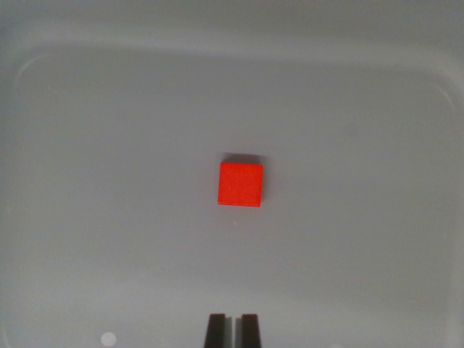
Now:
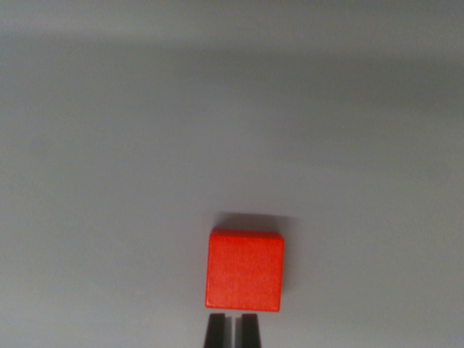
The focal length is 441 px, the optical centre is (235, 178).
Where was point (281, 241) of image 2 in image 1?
[261, 166]
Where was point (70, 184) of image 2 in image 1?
[138, 136]
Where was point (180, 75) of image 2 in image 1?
[203, 73]
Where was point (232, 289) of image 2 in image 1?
[233, 193]
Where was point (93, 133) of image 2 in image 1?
[152, 106]
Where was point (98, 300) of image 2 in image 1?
[153, 204]
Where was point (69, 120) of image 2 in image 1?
[138, 98]
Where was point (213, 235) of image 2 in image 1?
[222, 163]
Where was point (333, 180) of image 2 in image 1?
[291, 134]
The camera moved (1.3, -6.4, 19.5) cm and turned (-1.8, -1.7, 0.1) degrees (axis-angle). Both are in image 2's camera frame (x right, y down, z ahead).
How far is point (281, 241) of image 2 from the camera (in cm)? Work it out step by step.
In image 1: (261, 166)
Lens distortion: small
Corrected for the turn = (261, 166) rotated by (1.8, 1.7, -0.1) degrees = (274, 152)
Parallax in y = 152 − 241 = -89 px
Pixels from centre = 152 − 178 = -26 px
Depth = (focal length × move down − pixels from centre × move ahead) / parallax = (441 × (-6.4) − (-26) × 19.5) / (-89) = (-2822.4 − (-507)) / (-89) = -2315.4 / (-89) = 26.0 cm
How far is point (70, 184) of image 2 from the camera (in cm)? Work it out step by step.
In image 1: (138, 136)
Lens distortion: small
Corrected for the turn = (138, 136) rotated by (1.8, 1.7, -0.1) degrees = (151, 122)
Parallax in x = 151 − 70 = 81 px
Pixels from centre = 151 − 235 = -84 px
Depth = (focal length × move right − pixels from centre × move ahead) / parallax = (441 × 1.3 − (-84) × 19.5) / 81 = (573.3 − (-1638)) / 81 = 2211.3 / 81 = 27.3 cm
